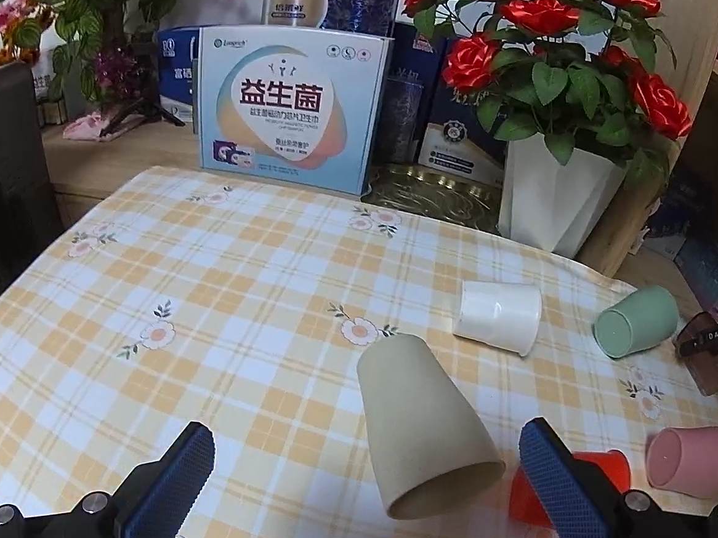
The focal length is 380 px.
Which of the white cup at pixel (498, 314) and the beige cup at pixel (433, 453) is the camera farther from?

The white cup.

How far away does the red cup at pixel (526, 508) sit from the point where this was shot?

19.4cm.

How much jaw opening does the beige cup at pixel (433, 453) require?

6.2cm.

